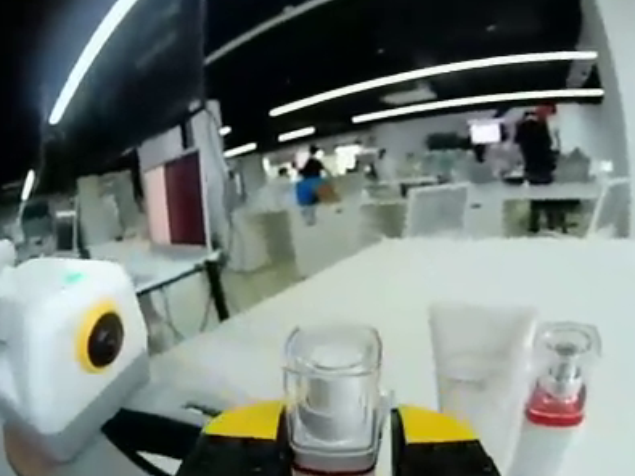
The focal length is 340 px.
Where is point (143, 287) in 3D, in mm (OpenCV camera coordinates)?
(-341, 94, 601)

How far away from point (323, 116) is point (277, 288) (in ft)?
9.60

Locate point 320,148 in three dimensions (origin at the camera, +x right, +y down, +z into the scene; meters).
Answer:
(0.045, -1.354, 5.045)

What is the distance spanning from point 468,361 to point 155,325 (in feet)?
6.91

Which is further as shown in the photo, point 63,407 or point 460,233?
point 460,233

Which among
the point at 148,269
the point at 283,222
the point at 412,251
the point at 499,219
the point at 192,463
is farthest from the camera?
the point at 283,222

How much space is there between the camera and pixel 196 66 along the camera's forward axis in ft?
1.75

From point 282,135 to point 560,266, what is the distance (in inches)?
190.58

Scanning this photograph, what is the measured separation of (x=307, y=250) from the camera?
320.7cm

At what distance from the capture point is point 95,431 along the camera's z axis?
0.10 meters

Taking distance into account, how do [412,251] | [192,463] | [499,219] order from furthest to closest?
[499,219] > [412,251] > [192,463]

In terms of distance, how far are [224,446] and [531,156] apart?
4020 mm

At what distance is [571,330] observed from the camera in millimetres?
146

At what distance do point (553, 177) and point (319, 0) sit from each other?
2.95m

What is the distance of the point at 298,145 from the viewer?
5.08 m

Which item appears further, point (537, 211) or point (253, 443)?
point (537, 211)

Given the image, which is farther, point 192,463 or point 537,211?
point 537,211

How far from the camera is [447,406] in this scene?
0.568ft

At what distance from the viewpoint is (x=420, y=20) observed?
9.510 ft

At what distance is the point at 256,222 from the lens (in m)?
3.94

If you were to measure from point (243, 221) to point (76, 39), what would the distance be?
107.51 inches

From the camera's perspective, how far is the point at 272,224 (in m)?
3.88

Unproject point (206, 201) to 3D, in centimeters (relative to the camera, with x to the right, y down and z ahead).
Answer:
(-24.3, -8.0, 71.7)
